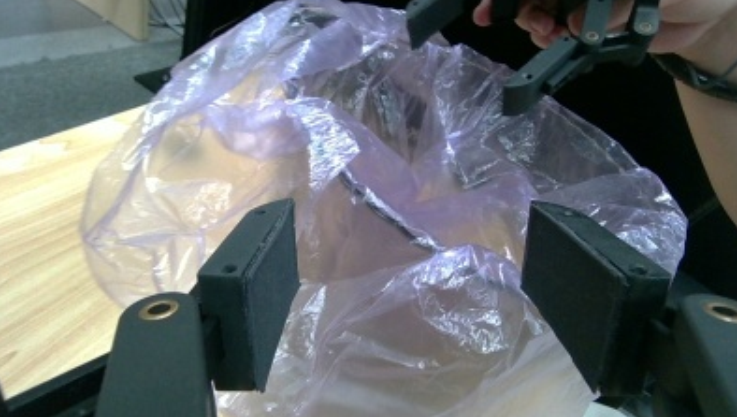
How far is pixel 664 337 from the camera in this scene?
0.062 meters

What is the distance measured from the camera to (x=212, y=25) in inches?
59.73

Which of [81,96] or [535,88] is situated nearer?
[535,88]

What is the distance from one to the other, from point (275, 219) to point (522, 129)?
23.2 centimetres

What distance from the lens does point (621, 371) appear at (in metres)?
0.070

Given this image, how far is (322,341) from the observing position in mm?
122

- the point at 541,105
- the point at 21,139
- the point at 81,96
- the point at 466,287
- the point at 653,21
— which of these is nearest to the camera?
the point at 466,287

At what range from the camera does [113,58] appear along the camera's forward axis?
64.62 inches

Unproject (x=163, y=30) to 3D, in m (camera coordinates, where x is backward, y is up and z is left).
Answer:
(-1.930, 0.848, 0.976)

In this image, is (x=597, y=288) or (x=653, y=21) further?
(x=653, y=21)

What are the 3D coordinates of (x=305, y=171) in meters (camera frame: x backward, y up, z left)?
(-0.137, 0.013, 0.021)

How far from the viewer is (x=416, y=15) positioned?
0.217 m

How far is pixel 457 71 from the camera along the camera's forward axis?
27.2cm

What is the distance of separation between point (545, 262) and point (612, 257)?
1.9cm

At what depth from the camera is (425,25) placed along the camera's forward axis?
0.226 meters

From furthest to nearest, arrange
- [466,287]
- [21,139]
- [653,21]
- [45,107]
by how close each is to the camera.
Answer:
[45,107], [21,139], [653,21], [466,287]

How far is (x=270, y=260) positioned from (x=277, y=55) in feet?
0.412

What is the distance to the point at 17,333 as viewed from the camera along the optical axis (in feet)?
0.957

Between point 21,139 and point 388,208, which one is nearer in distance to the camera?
point 388,208

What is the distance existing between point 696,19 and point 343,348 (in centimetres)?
28.8

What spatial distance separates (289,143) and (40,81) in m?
1.729

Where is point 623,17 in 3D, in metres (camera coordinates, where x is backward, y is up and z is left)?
(-0.204, 0.098, -0.131)

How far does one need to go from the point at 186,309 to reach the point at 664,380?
0.254 feet
